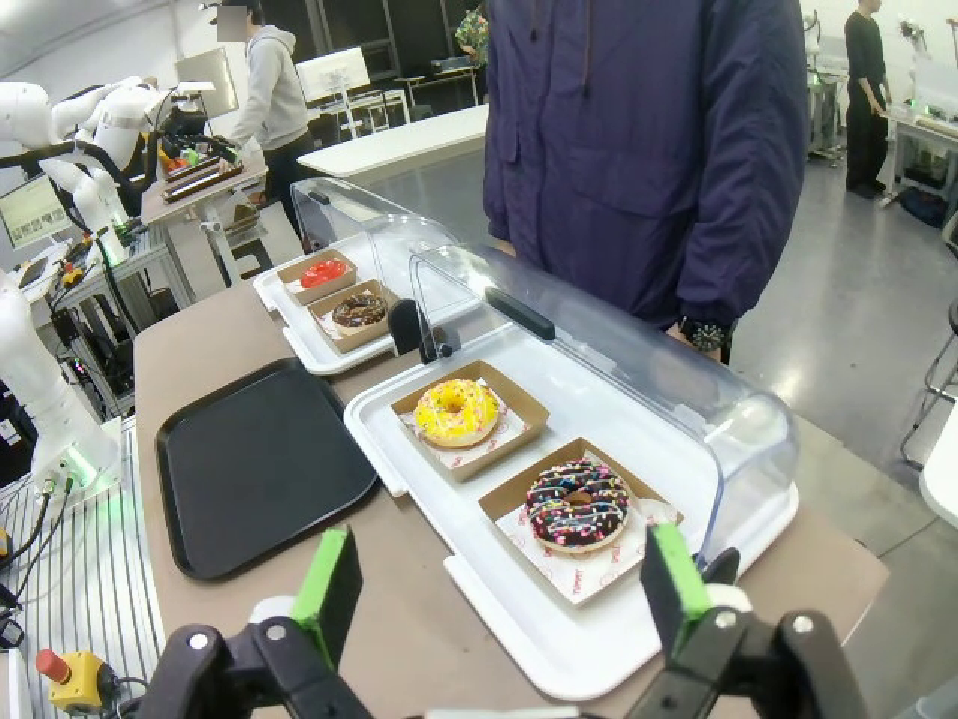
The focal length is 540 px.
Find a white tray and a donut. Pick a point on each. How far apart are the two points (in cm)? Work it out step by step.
White tray: at (577, 652), depth ≈ 38.3 cm
Donut: at (577, 502), depth ≈ 46.0 cm
Offset in the image plane ≈ 10.8 cm
Depth offset = 46.0 - 38.3 = 7.7 cm
Distance = sqrt(offset in the image plane^2 + depth offset^2) = sqrt(10.8^2 + 7.7^2) = 13.3 cm
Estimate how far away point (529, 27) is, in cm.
58.1
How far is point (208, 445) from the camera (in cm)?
66.6
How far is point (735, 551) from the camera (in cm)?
36.8
